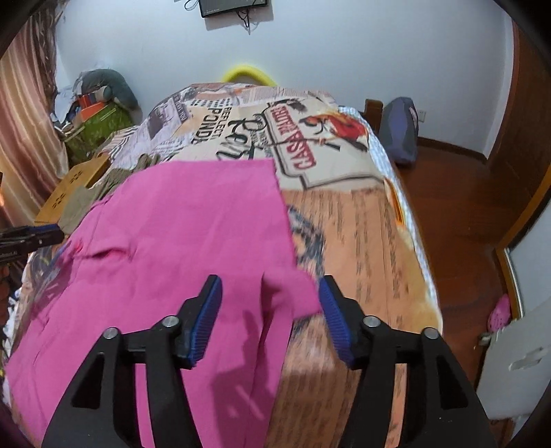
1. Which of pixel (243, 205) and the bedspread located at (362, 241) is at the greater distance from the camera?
pixel (243, 205)
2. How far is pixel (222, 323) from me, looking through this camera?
15.8 centimeters
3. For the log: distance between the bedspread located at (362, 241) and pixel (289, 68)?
128.8 centimeters
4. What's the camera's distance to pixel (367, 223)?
23.4 centimeters
